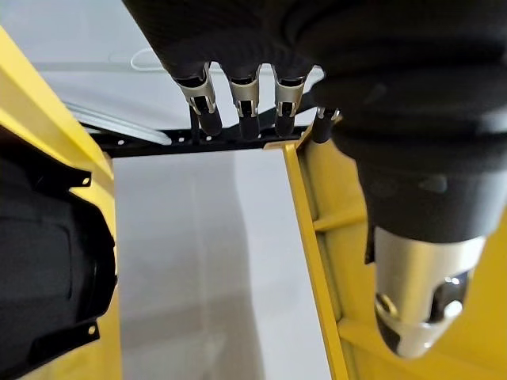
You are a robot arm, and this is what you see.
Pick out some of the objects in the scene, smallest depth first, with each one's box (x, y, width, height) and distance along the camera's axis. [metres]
black plastic part: [357, 162, 150, 81], 0.058 m
black plastic part: [375, 310, 26, 43], 0.081 m
black plastic part: [311, 108, 24, 35], 0.184 m
yellow plastic bin: [0, 27, 121, 353], 0.214 m
black plastic part: [0, 127, 116, 251], 0.217 m
silver metal strip: [63, 101, 109, 44], 0.358 m
yellow plastic bin: [282, 137, 225, 243], 0.421 m

